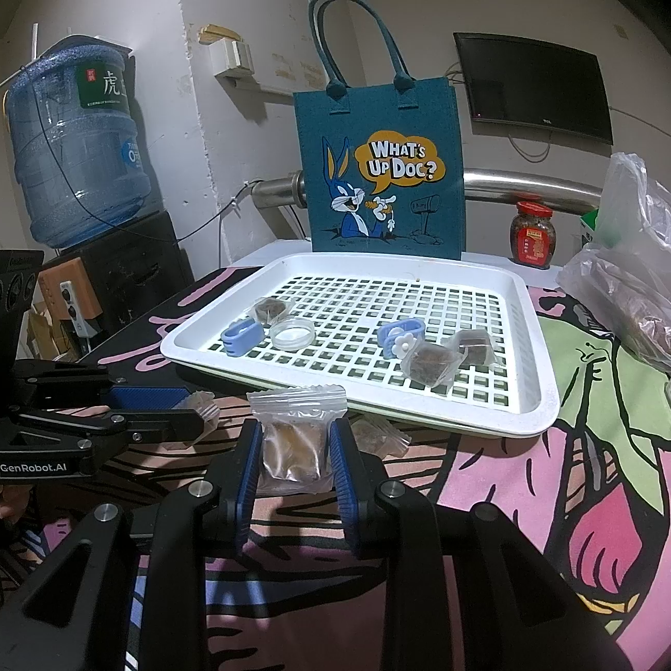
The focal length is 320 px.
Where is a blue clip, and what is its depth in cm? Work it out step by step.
Position in the image: (246, 334)
Endpoints: (224, 349), (259, 324)
Apparent span = sqrt((259 - 224)**2 + (349 - 324)**2) = 43 px
Physical span ~ 3.8 cm
Distance = focal length * physical span / apparent span = 320 * 3.8 / 43 = 28.3 cm
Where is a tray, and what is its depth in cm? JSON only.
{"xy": [347, 292], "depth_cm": 35.7}
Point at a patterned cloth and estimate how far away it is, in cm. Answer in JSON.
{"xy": [306, 602], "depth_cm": 11.3}
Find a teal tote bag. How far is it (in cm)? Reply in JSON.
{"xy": [381, 150], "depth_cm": 40.7}
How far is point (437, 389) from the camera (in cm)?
20.3
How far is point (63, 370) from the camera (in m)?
0.173
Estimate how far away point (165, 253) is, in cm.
56.8
